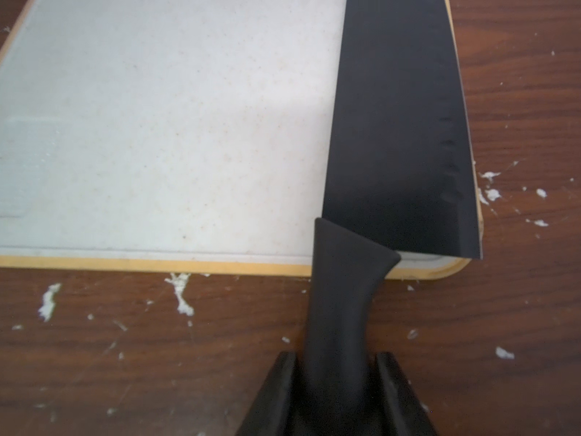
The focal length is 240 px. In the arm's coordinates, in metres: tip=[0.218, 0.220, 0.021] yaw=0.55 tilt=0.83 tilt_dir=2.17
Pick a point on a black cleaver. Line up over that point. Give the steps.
Black cleaver: at (401, 191)
Going straight down, the gripper lands at: (326, 357)
Error right in the picture ≈ 0.034 m
Error up in the picture ≈ 0.065 m
Picture right, in the arm's axes = (cos(yaw), sin(yaw)) = (cos(0.55), sin(0.55)) = (0.853, 0.523)
Picture up, in the arm's axes = (-sin(yaw), cos(yaw)) = (-0.523, 0.853)
Move = error right × picture right + error up × picture up = 0.034 × (0.853, 0.523) + 0.065 × (-0.523, 0.853) = (-0.005, 0.073) m
New position = tip + move = (0.218, 0.220) + (-0.005, 0.073) = (0.213, 0.293) m
Length of the move = √((-0.005)² + 0.073²) = 0.073 m
Lined up already (within 0.02 m)? 0.073 ≥ 0.02, so no
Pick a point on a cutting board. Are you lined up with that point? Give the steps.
Cutting board: at (151, 114)
Going straight down, the gripper lands at: (326, 357)
Error right in the picture ≈ -0.098 m
Error up in the picture ≈ 0.110 m
Picture right, in the arm's axes = (cos(yaw), sin(yaw)) = (cos(0.55), sin(0.55)) = (0.853, 0.523)
Picture up, in the arm's axes = (-sin(yaw), cos(yaw)) = (-0.523, 0.853)
Move = error right × picture right + error up × picture up = -0.098 × (0.853, 0.523) + 0.110 × (-0.523, 0.853) = (-0.141, 0.043) m
New position = tip + move = (0.218, 0.220) + (-0.141, 0.043) = (0.077, 0.263) m
Length of the move = √((-0.141)² + 0.043²) = 0.147 m
Lined up (within 0.02 m)? 0.147 ≥ 0.02, so no
